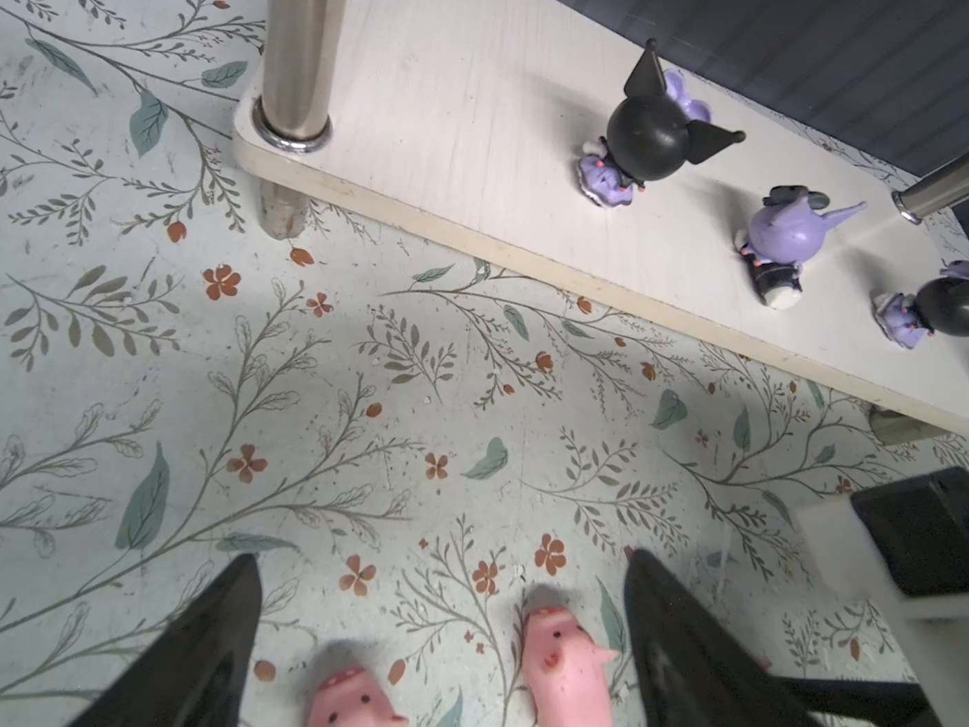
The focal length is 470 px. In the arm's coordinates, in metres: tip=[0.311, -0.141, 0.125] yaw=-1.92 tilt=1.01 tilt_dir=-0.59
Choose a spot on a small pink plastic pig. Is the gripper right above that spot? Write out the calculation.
Small pink plastic pig: at (563, 656)
Going straight down, the gripper lands at: (338, 585)
Gap right in the picture ≈ 0.085 m
Gap up in the picture ≈ -0.023 m
Picture right, in the arm's axes = (cos(yaw), sin(yaw)) = (cos(-1.92), sin(-1.92)) = (-0.342, -0.940)
Picture up, in the arm's axes = (-sin(yaw), cos(yaw)) = (0.940, -0.342)
Move = gap right * picture right + gap up * picture up = 0.085 * (-0.342, -0.940) + (-0.023) * (0.940, -0.342) = (-0.051, -0.072) m
Target = tip + move = (0.311, -0.141) + (-0.051, -0.072) = (0.260, -0.213) m
Length of the move = sqrt((-0.051)^2 + (-0.072)^2) = 0.088 m
Lined up (within 0.02 m)? 0.088 >= 0.02, so no
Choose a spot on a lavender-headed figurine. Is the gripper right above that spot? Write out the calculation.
Lavender-headed figurine: at (784, 238)
Going straight down, the gripper lands at: (338, 585)
Gap right in the picture ≈ 0.199 m
Gap up in the picture ≈ 0.145 m
Picture right, in the arm's axes = (cos(yaw), sin(yaw)) = (cos(-1.92), sin(-1.92)) = (-0.342, -0.940)
Picture up, in the arm's axes = (-sin(yaw), cos(yaw)) = (0.940, -0.342)
Move = gap right * picture right + gap up * picture up = 0.199 * (-0.342, -0.940) + 0.145 * (0.940, -0.342) = (0.068, -0.237) m
Target = tip + move = (0.311, -0.141) + (0.068, -0.237) = (0.379, -0.378) m
Length of the move = sqrt(0.068^2 + (-0.237)^2) = 0.247 m
Lined up (within 0.02 m)? 0.247 >= 0.02, so no
